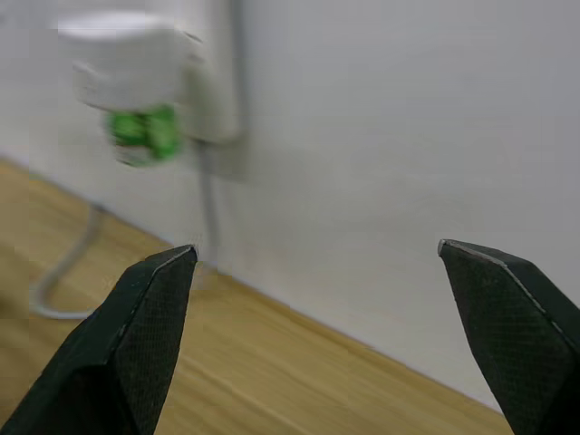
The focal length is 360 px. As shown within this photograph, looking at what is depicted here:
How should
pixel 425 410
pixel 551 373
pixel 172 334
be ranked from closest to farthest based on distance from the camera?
pixel 551 373 → pixel 172 334 → pixel 425 410

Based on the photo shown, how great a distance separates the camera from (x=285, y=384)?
321 mm

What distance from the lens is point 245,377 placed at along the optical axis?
32.0 centimetres

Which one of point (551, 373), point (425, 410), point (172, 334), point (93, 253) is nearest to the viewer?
point (551, 373)

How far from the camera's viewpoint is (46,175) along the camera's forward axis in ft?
1.667

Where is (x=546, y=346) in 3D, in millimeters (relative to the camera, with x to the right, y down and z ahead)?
(46, 23, 62)

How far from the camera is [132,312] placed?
0.065 meters

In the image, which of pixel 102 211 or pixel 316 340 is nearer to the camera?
pixel 316 340

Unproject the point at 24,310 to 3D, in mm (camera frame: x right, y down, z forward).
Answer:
(-265, 91, 352)

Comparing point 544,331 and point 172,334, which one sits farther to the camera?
point 172,334

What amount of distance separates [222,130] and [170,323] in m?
0.192

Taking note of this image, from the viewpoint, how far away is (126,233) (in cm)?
44.6

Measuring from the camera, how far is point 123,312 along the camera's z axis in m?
0.065

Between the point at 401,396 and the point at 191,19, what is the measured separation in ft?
1.120

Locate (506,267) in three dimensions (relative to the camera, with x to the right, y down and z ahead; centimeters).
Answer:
(4.6, 1.0, 7.5)

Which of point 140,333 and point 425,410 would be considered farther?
point 425,410

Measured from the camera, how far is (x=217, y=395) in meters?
0.304

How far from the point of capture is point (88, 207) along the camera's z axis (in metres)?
0.480

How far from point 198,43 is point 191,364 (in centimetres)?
26.6

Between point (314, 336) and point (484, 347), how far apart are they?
293 mm

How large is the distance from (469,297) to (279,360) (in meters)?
0.280

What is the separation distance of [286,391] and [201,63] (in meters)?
0.276

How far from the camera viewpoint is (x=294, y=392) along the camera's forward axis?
317 millimetres
